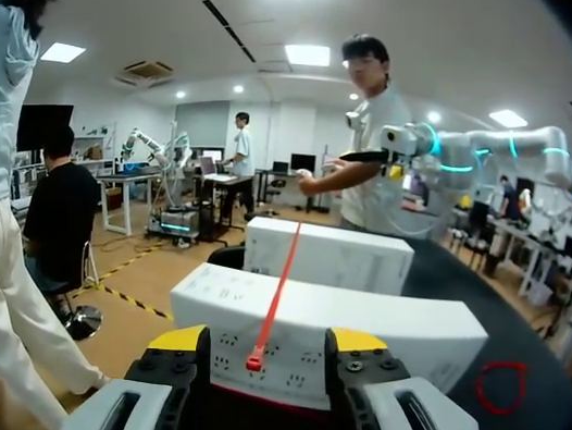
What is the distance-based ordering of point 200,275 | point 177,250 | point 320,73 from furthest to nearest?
point 320,73, point 177,250, point 200,275

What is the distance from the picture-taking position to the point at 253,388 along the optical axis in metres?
0.165

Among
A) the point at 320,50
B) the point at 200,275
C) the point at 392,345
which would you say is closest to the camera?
the point at 392,345

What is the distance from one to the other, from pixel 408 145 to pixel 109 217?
12.451 feet

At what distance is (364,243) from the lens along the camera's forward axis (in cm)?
34.2

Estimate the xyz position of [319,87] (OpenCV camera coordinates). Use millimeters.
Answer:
(652, -2396, 3833)

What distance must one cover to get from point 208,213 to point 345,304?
266.2cm

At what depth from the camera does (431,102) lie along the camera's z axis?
3.369 m

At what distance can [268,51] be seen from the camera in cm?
268.7

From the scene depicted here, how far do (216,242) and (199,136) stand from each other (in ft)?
12.451

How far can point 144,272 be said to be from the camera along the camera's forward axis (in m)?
1.690

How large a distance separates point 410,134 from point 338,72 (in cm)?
347.7

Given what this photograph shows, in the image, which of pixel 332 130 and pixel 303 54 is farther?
pixel 332 130

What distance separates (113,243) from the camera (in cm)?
212.9

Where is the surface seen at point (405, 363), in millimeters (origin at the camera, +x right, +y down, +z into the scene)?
(97, 114, 136)

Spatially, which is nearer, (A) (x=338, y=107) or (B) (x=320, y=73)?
(B) (x=320, y=73)

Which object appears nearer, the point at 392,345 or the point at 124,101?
the point at 392,345

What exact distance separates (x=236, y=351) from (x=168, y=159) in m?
2.813

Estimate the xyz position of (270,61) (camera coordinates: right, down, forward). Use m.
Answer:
(-0.202, -2.420, 3.035)

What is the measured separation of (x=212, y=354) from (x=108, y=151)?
504.1cm

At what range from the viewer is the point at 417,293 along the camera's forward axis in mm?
411

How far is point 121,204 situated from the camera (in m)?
3.787

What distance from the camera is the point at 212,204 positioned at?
2655mm
